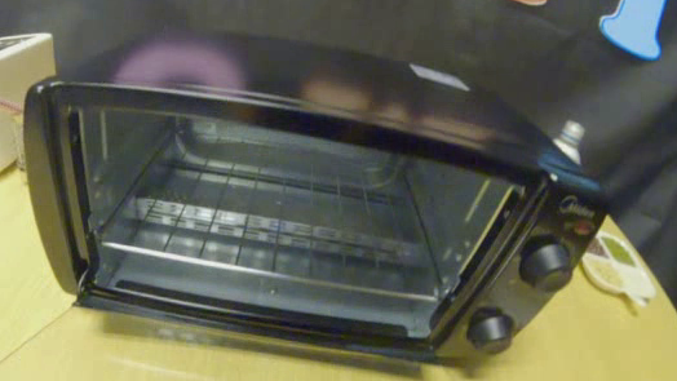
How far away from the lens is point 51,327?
247 mm

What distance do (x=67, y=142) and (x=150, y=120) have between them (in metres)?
0.13

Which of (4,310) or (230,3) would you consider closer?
(4,310)

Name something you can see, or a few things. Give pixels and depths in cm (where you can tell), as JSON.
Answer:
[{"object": "black toaster oven", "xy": [321, 211]}, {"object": "small white dish", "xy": [618, 269], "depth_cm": 49.7}, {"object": "wire rack", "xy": [269, 230]}]

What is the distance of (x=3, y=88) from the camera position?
34.4 centimetres

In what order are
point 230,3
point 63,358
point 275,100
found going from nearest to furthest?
point 275,100, point 63,358, point 230,3

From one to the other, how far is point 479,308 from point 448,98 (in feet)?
0.55

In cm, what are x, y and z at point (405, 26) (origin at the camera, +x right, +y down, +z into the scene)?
(11.2, -30.2, 62.6)

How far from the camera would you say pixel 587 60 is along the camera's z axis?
2.075 feet

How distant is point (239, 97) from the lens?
0.20 metres

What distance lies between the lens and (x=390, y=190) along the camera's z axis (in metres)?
0.45

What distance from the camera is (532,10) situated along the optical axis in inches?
23.27

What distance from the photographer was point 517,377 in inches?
12.34

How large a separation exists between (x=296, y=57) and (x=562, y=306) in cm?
39.6

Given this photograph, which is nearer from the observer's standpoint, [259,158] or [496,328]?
[496,328]

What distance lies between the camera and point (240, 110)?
197 millimetres

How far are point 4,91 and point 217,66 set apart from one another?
305 mm

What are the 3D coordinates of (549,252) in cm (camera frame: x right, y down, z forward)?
(13.0, 3.8, 23.4)
